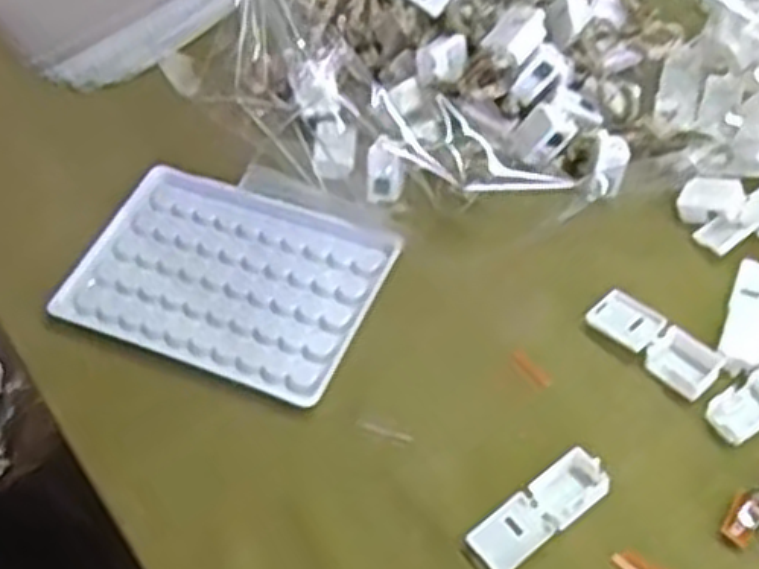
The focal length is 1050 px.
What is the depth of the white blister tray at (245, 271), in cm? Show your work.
Opposite edges: (103, 229), (362, 322)
Physical size ≈ 12.2 cm
Size in the image = sqrt((362 - 103)^2 + (322 - 229)^2) = 275 px
Depth = focal length * physical size / size in the image = 1050 * 12.2 / 275 = 46.6 cm
